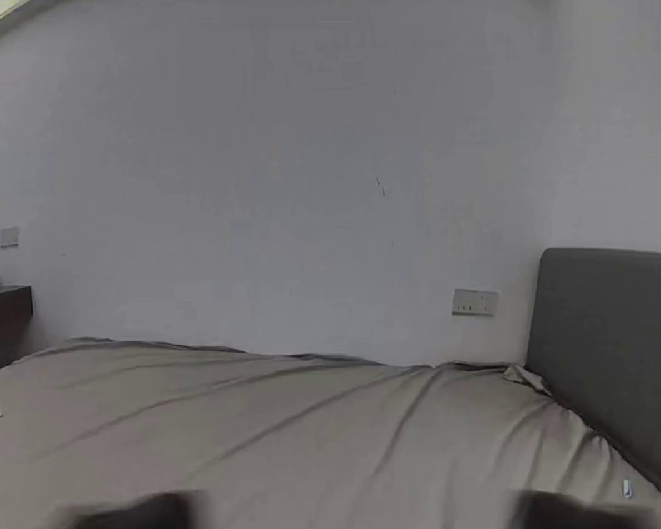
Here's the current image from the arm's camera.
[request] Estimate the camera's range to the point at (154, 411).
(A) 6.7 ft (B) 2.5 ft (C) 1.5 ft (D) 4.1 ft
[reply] B
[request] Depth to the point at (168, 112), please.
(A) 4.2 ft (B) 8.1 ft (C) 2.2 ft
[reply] A
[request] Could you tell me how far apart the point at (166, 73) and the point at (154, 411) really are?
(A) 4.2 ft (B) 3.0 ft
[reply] A
